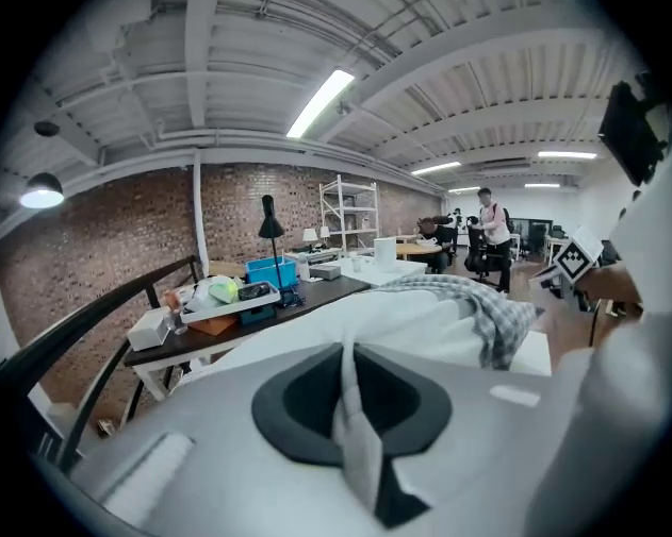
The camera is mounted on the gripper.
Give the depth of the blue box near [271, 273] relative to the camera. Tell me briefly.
The range from the camera to the blue box near [271, 273] is 3.0ft.

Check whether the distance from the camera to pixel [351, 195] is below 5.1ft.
no

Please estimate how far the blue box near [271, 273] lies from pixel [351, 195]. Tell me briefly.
The distance separating the blue box near [271, 273] and pixel [351, 195] is roughly 10.3ft.

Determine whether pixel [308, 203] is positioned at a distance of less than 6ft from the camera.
no

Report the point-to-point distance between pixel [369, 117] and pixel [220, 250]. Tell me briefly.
The distance from pixel [369, 117] to pixel [220, 250] is 10.7ft.

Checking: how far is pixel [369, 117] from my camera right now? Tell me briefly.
The camera sees pixel [369, 117] at a depth of 6.7ft.

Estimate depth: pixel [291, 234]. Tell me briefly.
Pixel [291, 234] appears at a camera distance of 9.3ft.

